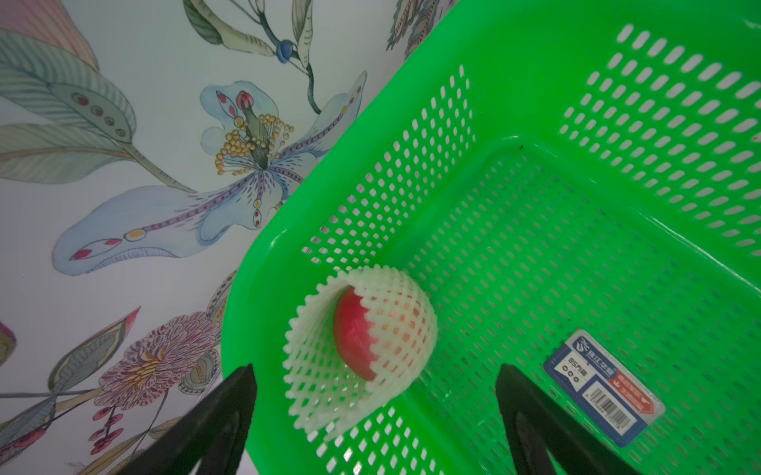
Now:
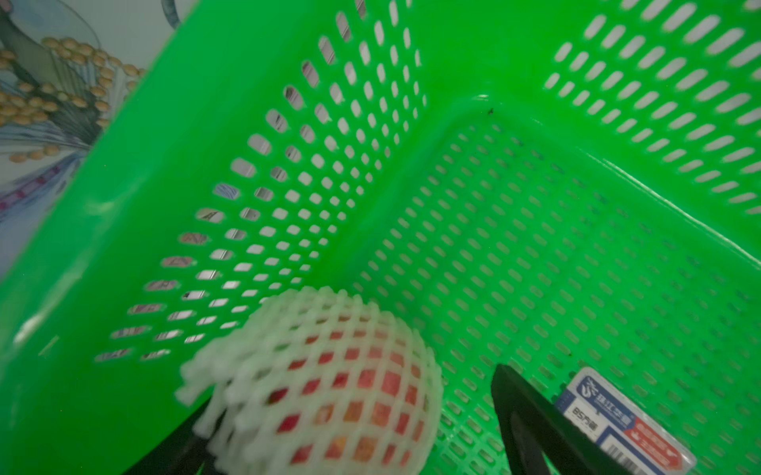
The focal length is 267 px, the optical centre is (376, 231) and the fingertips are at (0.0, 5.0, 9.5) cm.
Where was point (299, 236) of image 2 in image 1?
[381, 222]
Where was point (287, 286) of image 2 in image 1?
[367, 255]
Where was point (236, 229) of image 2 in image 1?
[357, 209]
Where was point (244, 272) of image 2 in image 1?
[352, 236]
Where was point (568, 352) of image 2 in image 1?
[568, 317]
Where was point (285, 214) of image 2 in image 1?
[378, 206]
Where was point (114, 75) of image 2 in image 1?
[280, 130]
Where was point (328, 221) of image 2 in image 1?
[398, 216]
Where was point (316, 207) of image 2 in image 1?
[393, 205]
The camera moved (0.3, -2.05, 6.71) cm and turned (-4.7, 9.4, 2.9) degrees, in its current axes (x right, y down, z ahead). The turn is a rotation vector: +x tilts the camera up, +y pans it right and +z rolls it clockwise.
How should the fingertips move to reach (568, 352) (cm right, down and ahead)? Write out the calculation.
In image 1: (568, 317)
Lens distortion: small
Corrected for the turn = (568, 317) rotated by (4.7, -9.4, -2.9) degrees = (508, 279)
Shift in y = 279 − 352 = -73 px
Pixels from centre = 279 − 231 = 48 px
Depth = (focal length × move down − pixels from centre × move ahead) / shift = (267 × (-2.05) − 48 × 6.71) / (-73) = (-547.35 − 322.08) / (-73) = -869.43 / (-73) = 11.9 cm
Right of the camera ≈ 8.6 cm
Down from the camera ≈ 5.1 cm
From the fingertips = (right, down, depth) − fingertips = (8.6, 5.1, 11.9) − (0.0, 5.0, 9.5) = (8.6, 0.1, 2.4) cm
Is that point where the fingertips would close? no
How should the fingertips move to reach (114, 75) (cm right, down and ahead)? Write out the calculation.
In image 1: (280, 130)
Lens distortion: small
Corrected for the turn = (280, 130) rotated by (4.7, -9.4, -2.9) degrees = (216, 101)
Shift in x = 216 − 114 = 102 px
Pixels from centre = 216 − 376 = -160 px
Depth = (focal length × move right − pixels from centre × move ahead) / shift = (267 × 0.3 − (-160) × 6.71) / 102 = (80.1 − (-1073.6)) / 102 = 1153.7 / 102 = 11.3 cm
Right of the camera ≈ -11.2 cm
Down from the camera ≈ -6.2 cm
From the fingertips = (right, down, depth) − fingertips = (-11.2, -6.2, 11.3) − (0.0, 5.0, 9.5) = (-11.2, -11.2, 1.8) cm
Is that point where the fingertips would close? no
